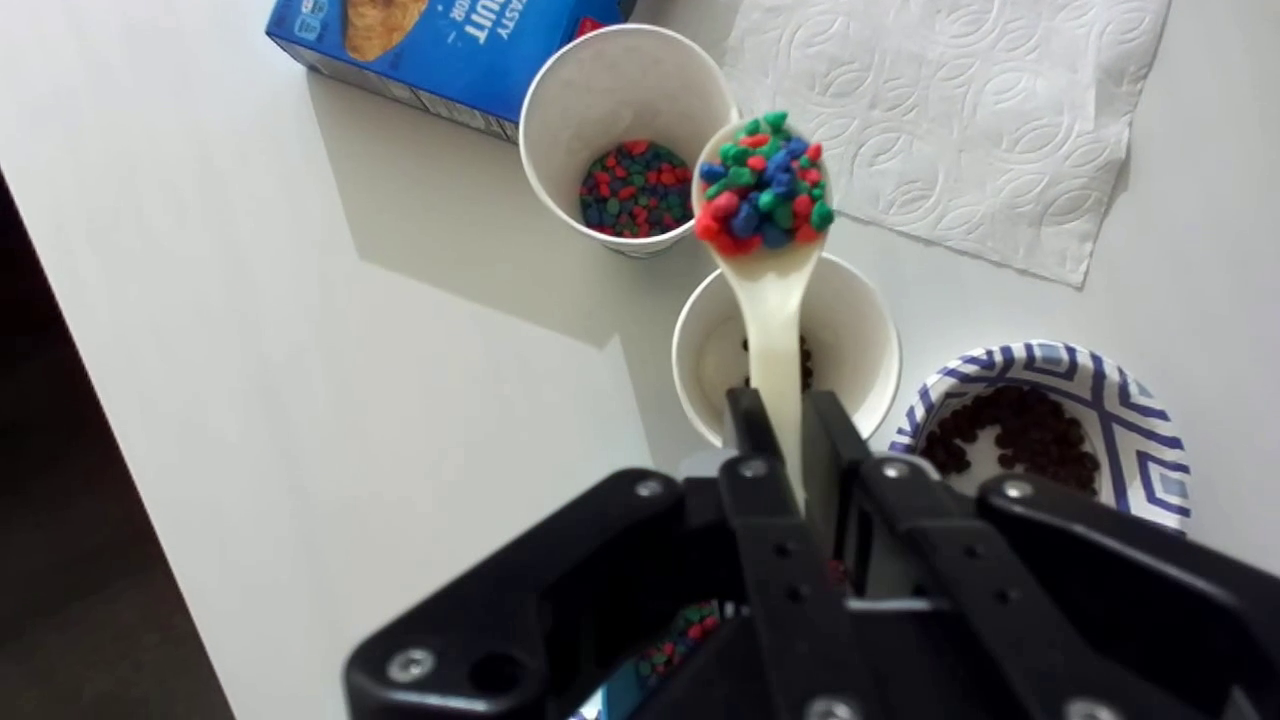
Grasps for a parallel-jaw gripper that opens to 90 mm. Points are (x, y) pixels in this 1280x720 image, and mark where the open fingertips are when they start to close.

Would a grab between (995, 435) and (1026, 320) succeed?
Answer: Yes

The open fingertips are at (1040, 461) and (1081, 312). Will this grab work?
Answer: Yes

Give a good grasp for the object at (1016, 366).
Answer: [[1003, 450], [1135, 348]]

